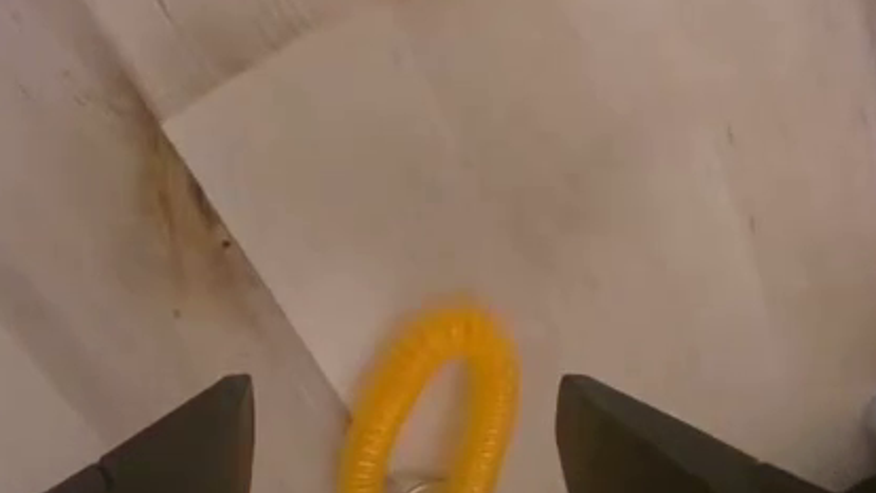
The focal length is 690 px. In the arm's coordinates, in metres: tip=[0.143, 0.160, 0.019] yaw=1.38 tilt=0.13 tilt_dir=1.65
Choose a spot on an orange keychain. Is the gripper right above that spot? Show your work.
Orange keychain: pixel (430, 441)
Going straight down, the gripper lands at: (376, 324)
Error right in the image ≈ 0.013 m
Error up in the image ≈ -0.028 m
Image right, in the arm's axes = (cos(yaw), sin(yaw)) = (cos(1.38), sin(1.38)) = (0.190, 0.982)
Image up, in the arm's axes = (-sin(yaw), cos(yaw)) = (-0.982, 0.190)
Move = error right × image right + error up × image up = 0.013 × (0.190, 0.982) + (-0.028) × (-0.982, 0.190) = (0.030, 0.007) m
Target = tip + move = (0.143, 0.160) + (0.030, 0.007) = (0.173, 0.167) m
Distance to move = √(0.030² + 0.007²) = 0.031 m
Lined up (within 0.02 m)? 0.031 ≥ 0.02, so no
